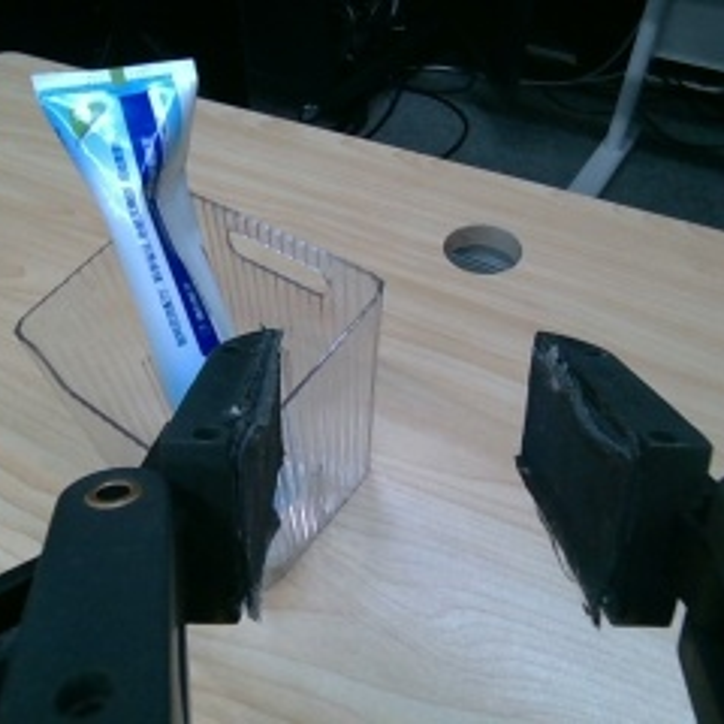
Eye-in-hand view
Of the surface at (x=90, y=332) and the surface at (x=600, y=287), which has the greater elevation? The surface at (x=90, y=332)
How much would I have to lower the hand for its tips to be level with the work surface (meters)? 0.18 m
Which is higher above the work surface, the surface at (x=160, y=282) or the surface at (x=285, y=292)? The surface at (x=160, y=282)
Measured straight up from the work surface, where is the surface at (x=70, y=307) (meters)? 0.10 m
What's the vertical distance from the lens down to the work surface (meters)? 0.27 m
